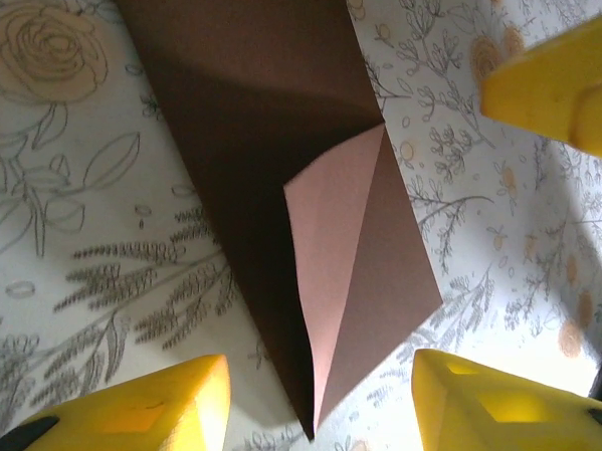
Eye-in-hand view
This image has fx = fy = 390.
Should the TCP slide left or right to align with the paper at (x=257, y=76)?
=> left
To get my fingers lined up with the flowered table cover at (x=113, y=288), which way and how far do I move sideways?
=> left 5.7 centimeters
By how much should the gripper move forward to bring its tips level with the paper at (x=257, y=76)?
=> ~7.7 centimeters
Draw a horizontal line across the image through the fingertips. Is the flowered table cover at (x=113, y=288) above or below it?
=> above
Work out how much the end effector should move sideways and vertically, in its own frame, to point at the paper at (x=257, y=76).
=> left 2.2 centimeters, then up 6.0 centimeters
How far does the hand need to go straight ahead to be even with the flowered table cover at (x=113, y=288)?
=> ~1.9 centimeters
